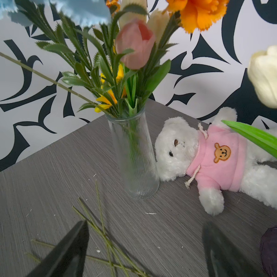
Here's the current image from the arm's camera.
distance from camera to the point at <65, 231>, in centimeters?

It's about 33.5 centimeters away.

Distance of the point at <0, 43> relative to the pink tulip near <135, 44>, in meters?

Roughly 0.521 meters.

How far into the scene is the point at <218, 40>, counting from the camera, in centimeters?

38.5 centimeters.

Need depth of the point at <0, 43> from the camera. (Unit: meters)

The point at <0, 43> sits about 0.463 meters away.

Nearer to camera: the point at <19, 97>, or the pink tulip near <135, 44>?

It's the pink tulip near <135, 44>.

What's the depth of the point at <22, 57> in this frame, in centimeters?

Close to 50.2 centimeters.

